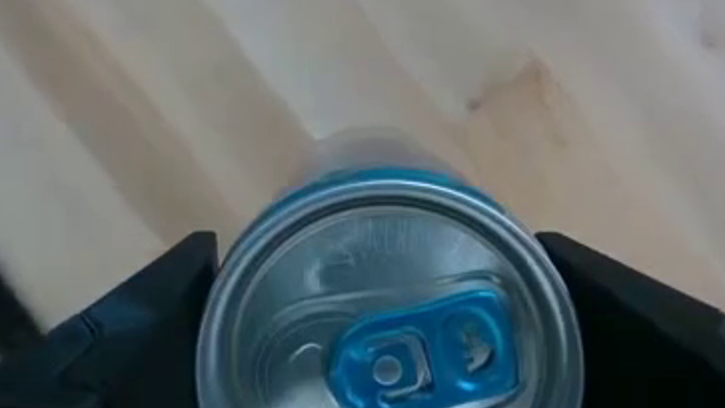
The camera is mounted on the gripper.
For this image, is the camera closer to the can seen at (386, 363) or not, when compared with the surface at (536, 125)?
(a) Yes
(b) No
a
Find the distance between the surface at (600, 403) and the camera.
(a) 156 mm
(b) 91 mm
b
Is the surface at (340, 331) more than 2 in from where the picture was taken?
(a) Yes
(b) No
a
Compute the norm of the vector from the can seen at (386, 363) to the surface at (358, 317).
7 mm
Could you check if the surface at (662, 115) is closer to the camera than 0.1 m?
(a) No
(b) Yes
a
